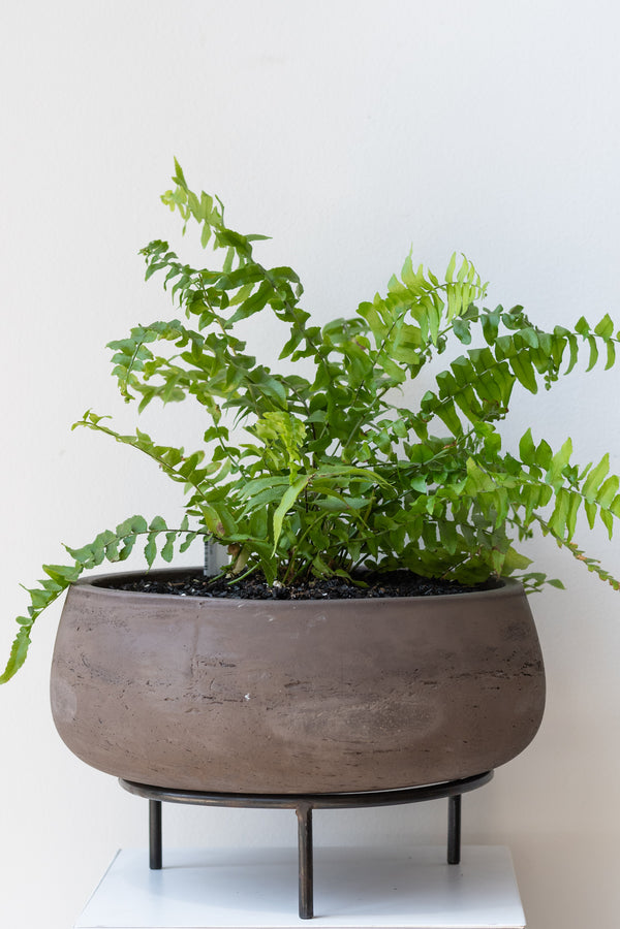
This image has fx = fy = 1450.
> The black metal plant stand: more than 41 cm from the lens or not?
yes
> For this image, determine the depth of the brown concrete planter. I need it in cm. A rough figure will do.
98
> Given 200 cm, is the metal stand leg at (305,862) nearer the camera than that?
yes
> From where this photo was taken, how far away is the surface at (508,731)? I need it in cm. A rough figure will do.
102
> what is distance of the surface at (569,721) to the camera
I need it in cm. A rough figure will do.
128
